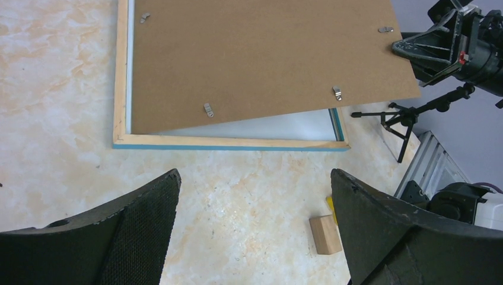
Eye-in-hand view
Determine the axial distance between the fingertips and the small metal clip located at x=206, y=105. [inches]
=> Roughly 7.4 inches.
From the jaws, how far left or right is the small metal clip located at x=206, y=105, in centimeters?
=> For the small metal clip located at x=206, y=105: 6.9 centimeters left.
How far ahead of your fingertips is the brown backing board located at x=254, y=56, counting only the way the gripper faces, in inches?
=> 10.0 inches from the fingertips.
